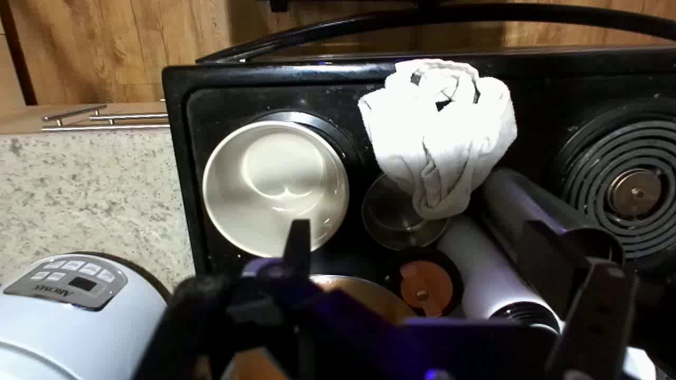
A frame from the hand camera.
Q: Of point (406, 174) and the cream bowl at pixel (275, 184), which has the smaller depth?
A: point (406, 174)
Q: I need the depth offset of point (57, 92) relative to point (186, 270), please.
A: approx. 78.4 cm
Q: How far is the white cloth at pixel (444, 131) from me, looking through this camera?
A: approx. 40.3 cm
Q: How far from the camera would you say point (262, 74) is?
A: approx. 45.7 cm
Q: whether point (610, 122) is farther from the viewer than point (424, 157)
A: yes
Q: please estimate depth for point (251, 245)
A: approx. 43.9 cm
